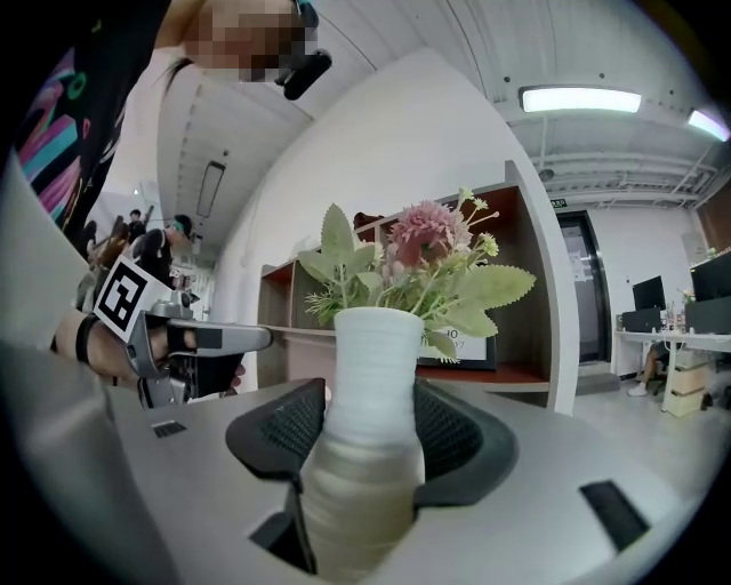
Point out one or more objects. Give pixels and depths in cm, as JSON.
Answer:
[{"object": "flowers", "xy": [417, 263], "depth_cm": 11.4}, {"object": "vase", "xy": [371, 377], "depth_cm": 9.0}]

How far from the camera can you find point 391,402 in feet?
0.283

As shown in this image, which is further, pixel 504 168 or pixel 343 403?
pixel 504 168

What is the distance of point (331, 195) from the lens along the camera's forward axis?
0.655 m

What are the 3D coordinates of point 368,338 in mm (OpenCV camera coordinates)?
(0, 26, 94)

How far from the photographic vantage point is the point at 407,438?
80 mm

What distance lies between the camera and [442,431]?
0.068m

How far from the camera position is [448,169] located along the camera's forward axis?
0.384 meters

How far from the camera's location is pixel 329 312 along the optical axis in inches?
4.70

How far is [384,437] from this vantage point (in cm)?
7.6

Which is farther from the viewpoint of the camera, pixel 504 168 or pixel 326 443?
pixel 504 168

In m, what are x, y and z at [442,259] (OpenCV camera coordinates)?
(0.051, -0.022, 0.113)

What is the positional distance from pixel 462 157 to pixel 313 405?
0.586 meters

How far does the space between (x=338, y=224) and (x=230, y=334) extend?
5.54 inches

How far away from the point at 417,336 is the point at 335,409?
66 millimetres

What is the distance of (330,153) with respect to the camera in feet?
2.499

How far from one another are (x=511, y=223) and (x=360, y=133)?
31.55 inches

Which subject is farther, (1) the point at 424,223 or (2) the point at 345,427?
(1) the point at 424,223
